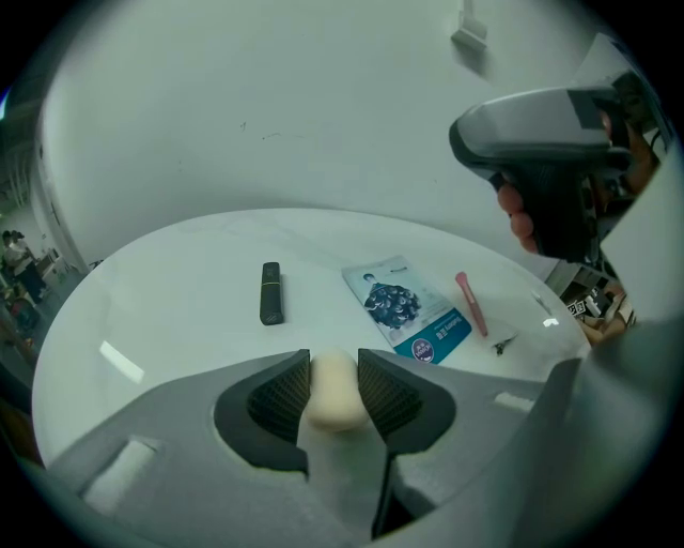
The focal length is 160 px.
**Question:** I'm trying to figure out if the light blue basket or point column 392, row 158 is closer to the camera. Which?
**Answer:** I don't see the light blue basket anywhere in the frame.

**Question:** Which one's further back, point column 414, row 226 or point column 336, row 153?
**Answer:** Point column 414, row 226, I'd say.

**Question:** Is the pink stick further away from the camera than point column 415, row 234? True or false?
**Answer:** False.

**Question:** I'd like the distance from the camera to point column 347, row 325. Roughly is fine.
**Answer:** I'd say 0.17m.

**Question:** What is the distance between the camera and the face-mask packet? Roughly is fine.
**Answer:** I'd say 0.20m.

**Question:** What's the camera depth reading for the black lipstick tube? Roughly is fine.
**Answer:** Approximately 0.16m.

